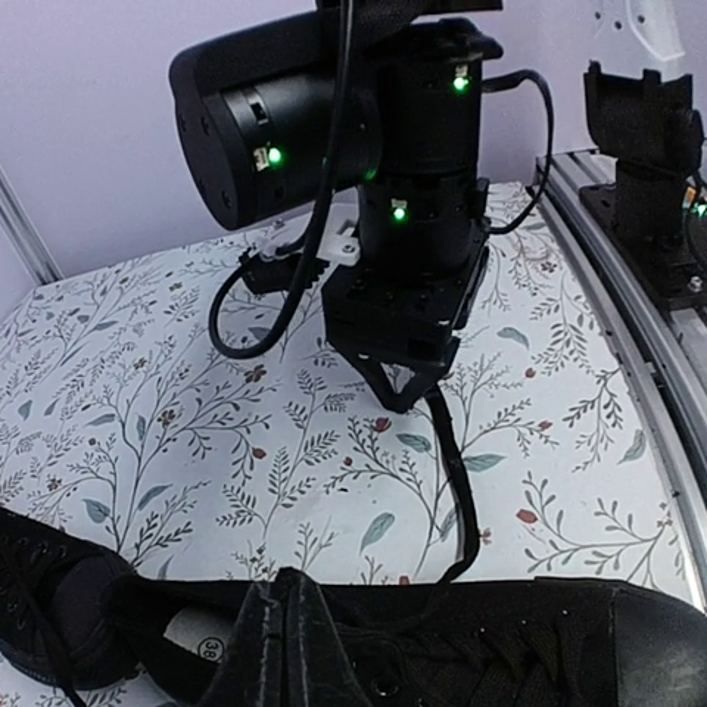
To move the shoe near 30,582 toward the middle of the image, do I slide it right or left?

right

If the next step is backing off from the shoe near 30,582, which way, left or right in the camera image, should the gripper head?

right

